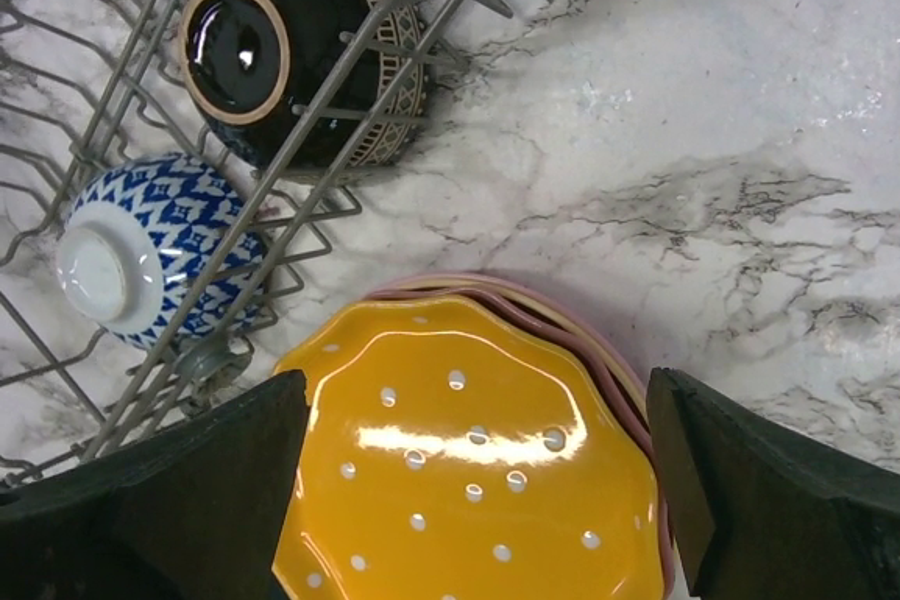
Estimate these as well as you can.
the dark bowl located at (269, 11) left-right relation to gripper ... Left
the blue-white bowl located at (147, 223) L-R distance from jaws ... 170 mm to the left
the orange plate located at (473, 522) side-to-side offset from the fingertips ... 8 mm to the left
forward TCP travel left to the dark bowl located at (269, 11) ... 148 mm
depth reading for the orange plate located at (473, 522) ... 273 mm
